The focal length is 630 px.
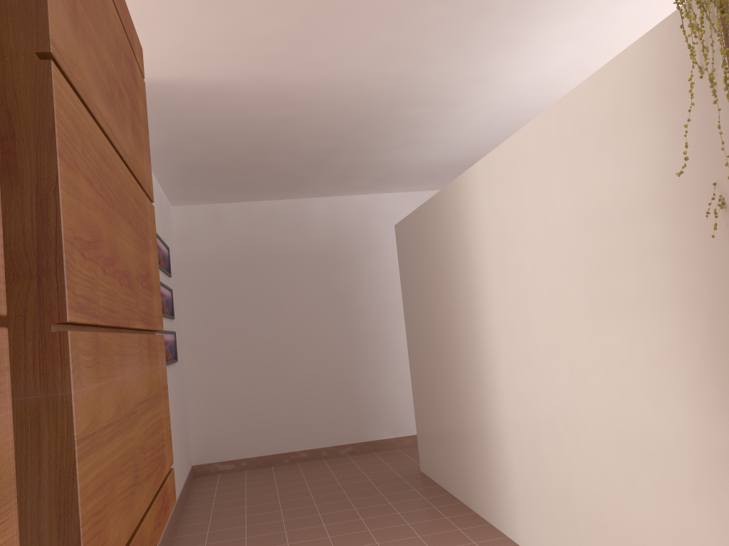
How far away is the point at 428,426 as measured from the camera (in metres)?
4.73

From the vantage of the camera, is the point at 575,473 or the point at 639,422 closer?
the point at 639,422

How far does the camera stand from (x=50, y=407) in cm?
75

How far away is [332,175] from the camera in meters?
5.37

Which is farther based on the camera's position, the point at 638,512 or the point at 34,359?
the point at 638,512

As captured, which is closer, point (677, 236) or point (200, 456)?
point (677, 236)

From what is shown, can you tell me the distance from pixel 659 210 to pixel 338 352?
440 centimetres

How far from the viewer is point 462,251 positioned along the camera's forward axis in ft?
12.1

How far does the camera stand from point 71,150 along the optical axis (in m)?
0.85

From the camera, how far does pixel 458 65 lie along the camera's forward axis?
3295 mm

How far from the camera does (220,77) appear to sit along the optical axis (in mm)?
3140

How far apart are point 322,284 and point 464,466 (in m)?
2.62

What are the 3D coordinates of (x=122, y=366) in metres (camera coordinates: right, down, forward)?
(-0.41, 0.16, 1.07)

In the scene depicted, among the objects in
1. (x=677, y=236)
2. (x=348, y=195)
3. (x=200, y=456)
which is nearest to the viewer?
(x=677, y=236)

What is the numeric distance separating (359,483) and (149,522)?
151 inches

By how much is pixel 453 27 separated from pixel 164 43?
1279 mm

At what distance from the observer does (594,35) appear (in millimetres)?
3097

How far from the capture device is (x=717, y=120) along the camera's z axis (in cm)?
169

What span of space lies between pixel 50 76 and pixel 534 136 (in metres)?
2.24

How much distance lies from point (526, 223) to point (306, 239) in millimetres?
3536

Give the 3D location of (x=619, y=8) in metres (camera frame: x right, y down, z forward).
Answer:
(1.15, -1.19, 2.84)

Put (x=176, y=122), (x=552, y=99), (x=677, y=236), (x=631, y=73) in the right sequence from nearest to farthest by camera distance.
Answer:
(x=677, y=236) → (x=631, y=73) → (x=176, y=122) → (x=552, y=99)

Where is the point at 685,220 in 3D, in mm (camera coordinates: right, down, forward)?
(933, -152, 1837)
